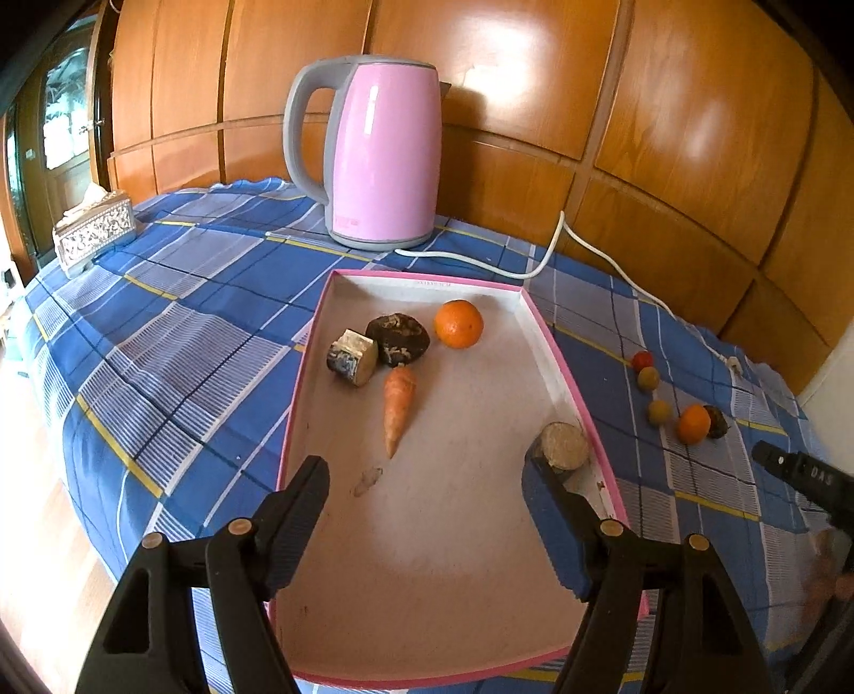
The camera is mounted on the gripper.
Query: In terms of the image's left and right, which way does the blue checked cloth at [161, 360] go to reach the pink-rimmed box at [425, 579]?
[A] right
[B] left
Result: [A] right
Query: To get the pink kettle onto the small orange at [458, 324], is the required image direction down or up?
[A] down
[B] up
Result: [A] down
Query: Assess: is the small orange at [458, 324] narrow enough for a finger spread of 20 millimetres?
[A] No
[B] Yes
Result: [A] No
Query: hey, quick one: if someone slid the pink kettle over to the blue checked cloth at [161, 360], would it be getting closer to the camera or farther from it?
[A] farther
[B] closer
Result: [B] closer
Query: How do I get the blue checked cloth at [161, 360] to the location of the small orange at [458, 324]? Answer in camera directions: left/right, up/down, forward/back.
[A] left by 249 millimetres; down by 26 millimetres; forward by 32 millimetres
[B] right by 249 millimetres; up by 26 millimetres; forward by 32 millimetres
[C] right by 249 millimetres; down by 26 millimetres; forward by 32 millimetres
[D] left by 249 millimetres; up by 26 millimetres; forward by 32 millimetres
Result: [B] right by 249 millimetres; up by 26 millimetres; forward by 32 millimetres
